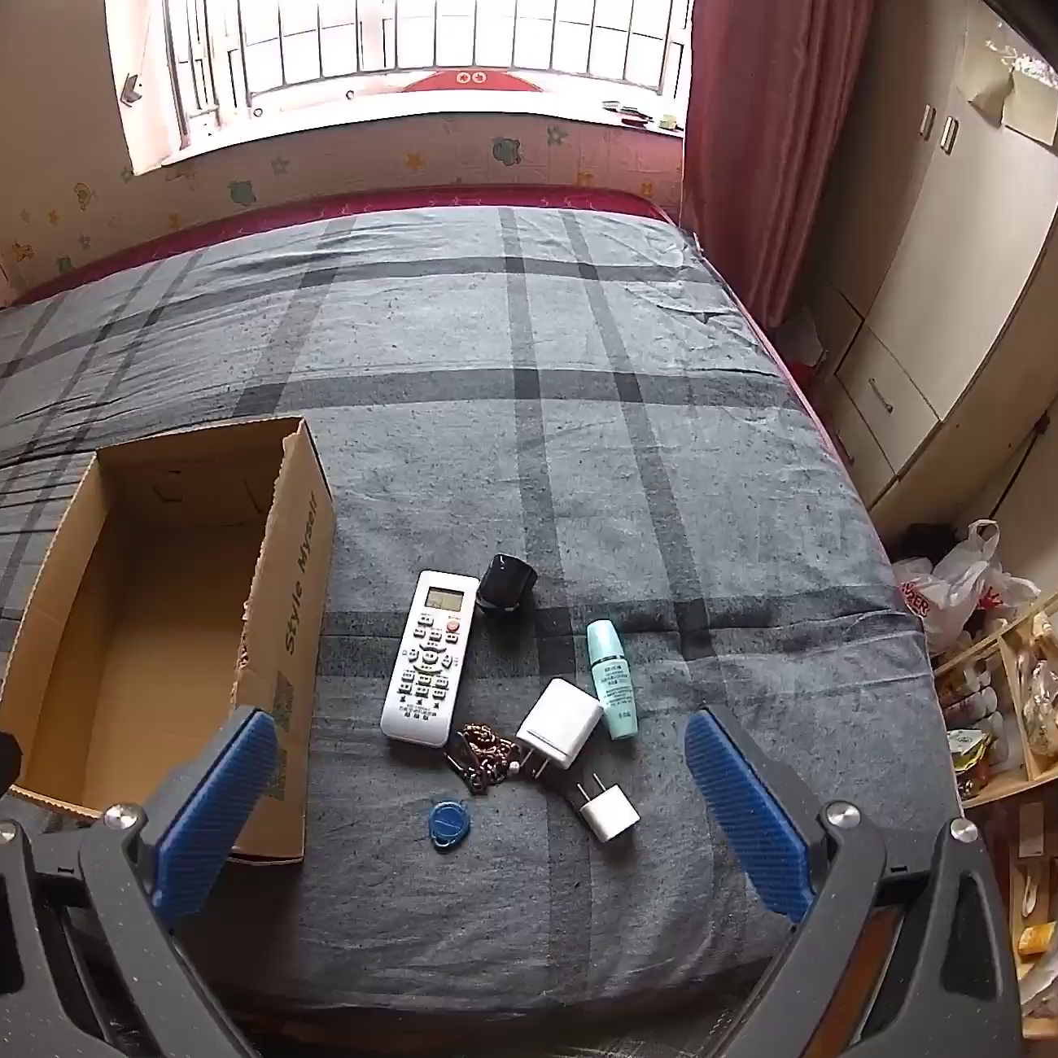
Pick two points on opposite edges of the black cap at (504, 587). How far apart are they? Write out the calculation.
Physical size ≈ 4.6 cm
Edges: (491, 614), (519, 558)
Size in the image = √((519 − 491)² + (614 − 558)²) = 63 px
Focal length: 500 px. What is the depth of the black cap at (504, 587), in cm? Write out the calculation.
Distance = focal length × physical size / size in the image = 500 × 4.6 / 63 = 36.5 cm
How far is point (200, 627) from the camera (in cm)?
37.1
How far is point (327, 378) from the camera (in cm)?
53.4
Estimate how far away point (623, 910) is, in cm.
26.2
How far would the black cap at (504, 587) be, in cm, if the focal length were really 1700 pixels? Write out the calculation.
Distance = focal length × physical size / size in the image = 1700 × 4.6 / 63 = 124.1 cm
